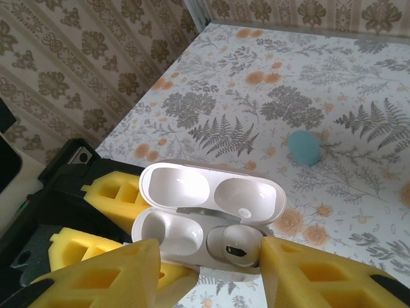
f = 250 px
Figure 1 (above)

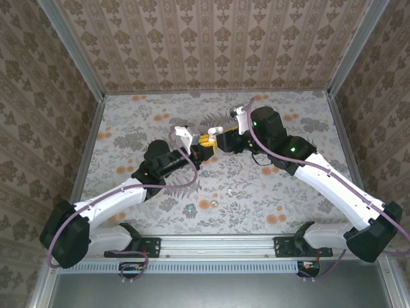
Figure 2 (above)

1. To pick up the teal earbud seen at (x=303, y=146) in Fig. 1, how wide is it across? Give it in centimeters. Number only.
4.5
